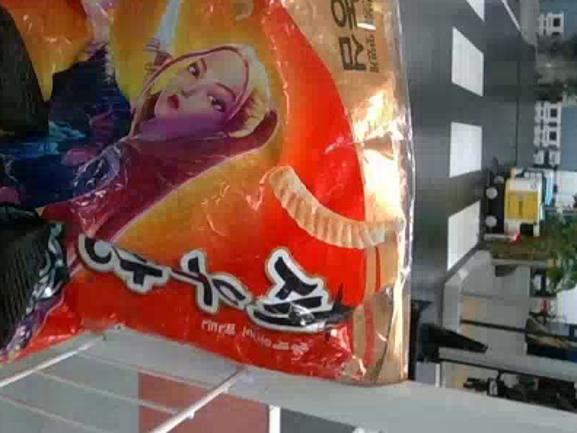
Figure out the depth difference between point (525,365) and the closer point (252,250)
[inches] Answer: 131.8 inches
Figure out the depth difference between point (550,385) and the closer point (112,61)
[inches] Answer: 129.7 inches
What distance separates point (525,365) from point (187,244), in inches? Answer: 146.5 inches
